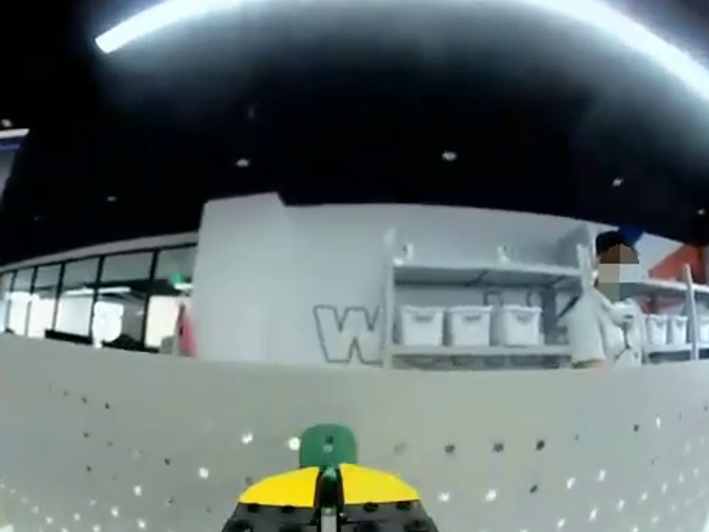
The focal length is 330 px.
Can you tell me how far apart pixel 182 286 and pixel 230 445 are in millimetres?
3871

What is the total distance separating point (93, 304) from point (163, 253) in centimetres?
137.4

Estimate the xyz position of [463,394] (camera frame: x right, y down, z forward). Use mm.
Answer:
(54, 61, 145)

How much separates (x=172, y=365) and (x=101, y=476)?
0.108 m

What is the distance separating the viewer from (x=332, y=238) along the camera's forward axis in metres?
2.919

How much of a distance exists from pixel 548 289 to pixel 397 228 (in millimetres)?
1452

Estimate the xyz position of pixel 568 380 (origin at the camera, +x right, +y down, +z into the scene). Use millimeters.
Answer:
(117, 56, 142)

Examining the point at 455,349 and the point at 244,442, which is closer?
the point at 244,442

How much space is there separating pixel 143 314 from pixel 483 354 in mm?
3722

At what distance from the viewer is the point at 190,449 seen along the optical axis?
142mm

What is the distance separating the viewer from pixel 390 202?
2.984 meters

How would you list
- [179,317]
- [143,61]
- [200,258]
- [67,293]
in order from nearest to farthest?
1. [143,61]
2. [179,317]
3. [200,258]
4. [67,293]

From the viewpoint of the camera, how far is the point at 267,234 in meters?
2.853

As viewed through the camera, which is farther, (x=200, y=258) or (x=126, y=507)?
(x=200, y=258)

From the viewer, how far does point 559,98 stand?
1683 millimetres

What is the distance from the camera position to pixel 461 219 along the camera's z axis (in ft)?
9.355

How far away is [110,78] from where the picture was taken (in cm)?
147.0

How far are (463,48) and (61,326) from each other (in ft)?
18.706

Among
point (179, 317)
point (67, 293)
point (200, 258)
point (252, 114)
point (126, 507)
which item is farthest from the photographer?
point (67, 293)

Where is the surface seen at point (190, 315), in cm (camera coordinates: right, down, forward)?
(-143.8, 40.5, 260.4)

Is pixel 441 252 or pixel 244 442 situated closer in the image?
pixel 244 442

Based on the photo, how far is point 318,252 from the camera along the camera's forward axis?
2889 mm

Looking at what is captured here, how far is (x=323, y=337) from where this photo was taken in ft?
8.753
